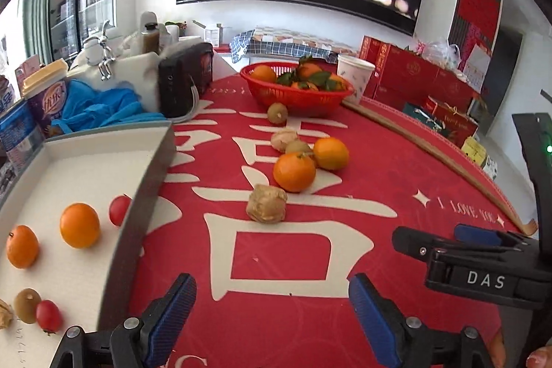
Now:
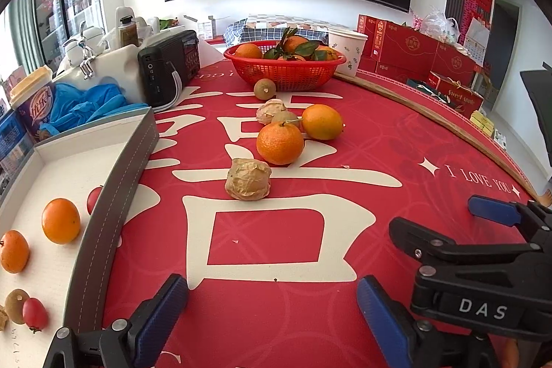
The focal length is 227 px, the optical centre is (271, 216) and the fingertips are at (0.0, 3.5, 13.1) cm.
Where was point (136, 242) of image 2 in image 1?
[159, 253]
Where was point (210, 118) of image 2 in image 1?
[226, 137]
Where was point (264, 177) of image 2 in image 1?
[282, 203]
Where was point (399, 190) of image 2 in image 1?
[395, 220]
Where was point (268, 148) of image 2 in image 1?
[285, 176]
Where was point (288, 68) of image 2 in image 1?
[301, 96]
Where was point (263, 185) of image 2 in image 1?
[280, 210]
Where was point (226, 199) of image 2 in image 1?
[245, 220]
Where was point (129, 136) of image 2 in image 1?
[154, 149]
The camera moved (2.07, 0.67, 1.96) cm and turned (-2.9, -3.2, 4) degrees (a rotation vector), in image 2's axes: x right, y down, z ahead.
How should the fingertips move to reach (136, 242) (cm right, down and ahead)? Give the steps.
In image 1: (159, 253)
Lens distortion: too large to triangulate
Estimated depth ≈ 13.1 cm
Right of the camera ≈ -9.0 cm
Down from the camera ≈ 1.7 cm
Offset = (right, down, depth) − fingertips = (-9.0, 1.7, 13.1) − (0.0, 3.5, 13.1) = (-9.0, -1.8, 0.0) cm
Is that point where the fingertips would close? no
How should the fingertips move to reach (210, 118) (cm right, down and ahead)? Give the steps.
In image 1: (226, 137)
Lens distortion: too large to triangulate
Estimated depth ≈ 22.0 cm
Right of the camera ≈ -6.5 cm
Down from the camera ≈ -10.5 cm
Offset = (right, down, depth) − fingertips = (-6.5, -10.5, 22.0) − (0.0, 3.5, 13.1) = (-6.5, -14.0, 8.9) cm
Is that point where the fingertips would close? no
